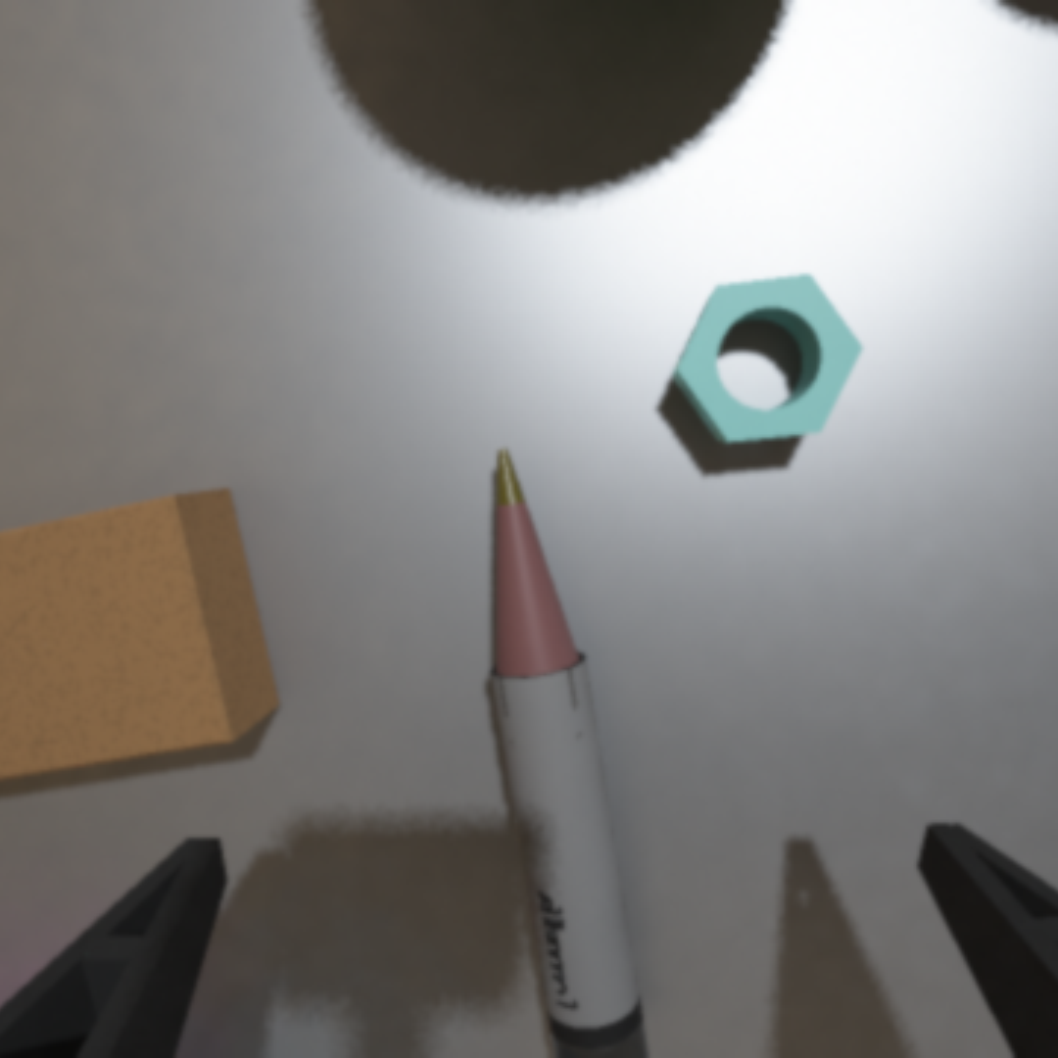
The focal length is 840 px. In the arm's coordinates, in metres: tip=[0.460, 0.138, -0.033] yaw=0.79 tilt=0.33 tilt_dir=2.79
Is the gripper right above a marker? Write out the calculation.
Marker: at (559, 800)
Spot straight below the gripper: (583, 749)
Gap right in the picture ~ -0.004 m
Gap up in the picture ~ -0.008 m
Picture right, in the arm's axes = (cos(yaw), sin(yaw)) = (cos(0.79), sin(0.79)) = (0.704, 0.710)
Picture up, in the arm's axes = (-sin(yaw), cos(yaw)) = (-0.710, 0.704)
Move = gap right * picture right + gap up * picture up = -0.004 * (0.704, 0.710) + (-0.008) * (-0.710, 0.704) = (0.003, -0.008) m
Target = tip + move = (0.460, 0.138) + (0.003, -0.008) = (0.463, 0.130) m
Distance to move = sqrt(0.003**2 + (-0.008)**2) = 0.009 m
Lined up (within 0.02 m)? 0.009 < 0.02, so yes
